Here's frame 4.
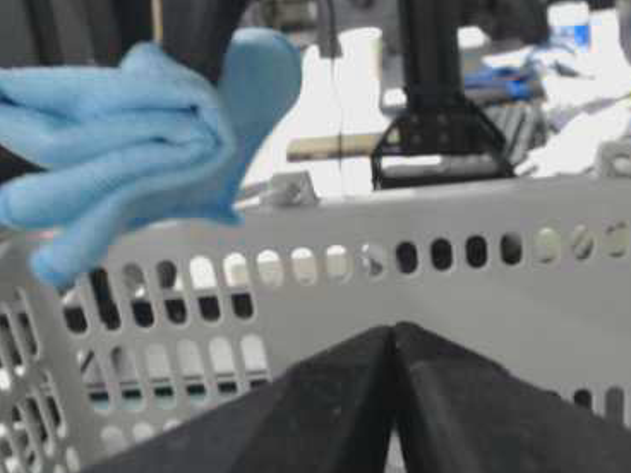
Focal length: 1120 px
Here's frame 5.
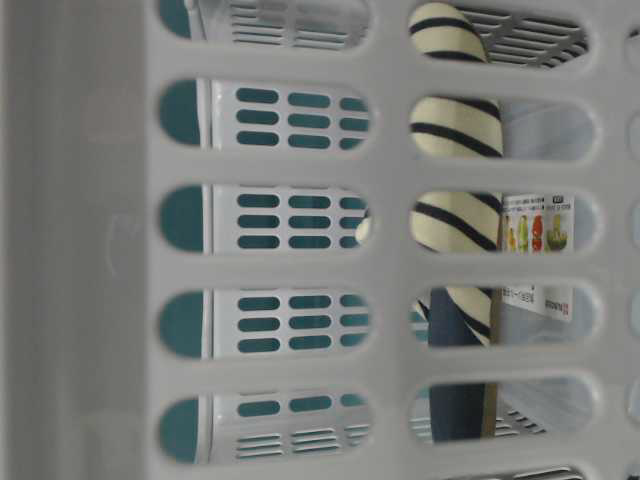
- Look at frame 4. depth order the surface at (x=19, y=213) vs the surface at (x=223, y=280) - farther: the surface at (x=223, y=280)
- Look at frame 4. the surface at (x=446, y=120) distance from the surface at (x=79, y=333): 433 mm
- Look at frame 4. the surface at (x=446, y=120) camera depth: 824 mm
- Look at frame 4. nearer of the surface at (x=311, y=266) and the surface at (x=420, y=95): the surface at (x=311, y=266)
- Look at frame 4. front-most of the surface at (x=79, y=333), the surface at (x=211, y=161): the surface at (x=211, y=161)
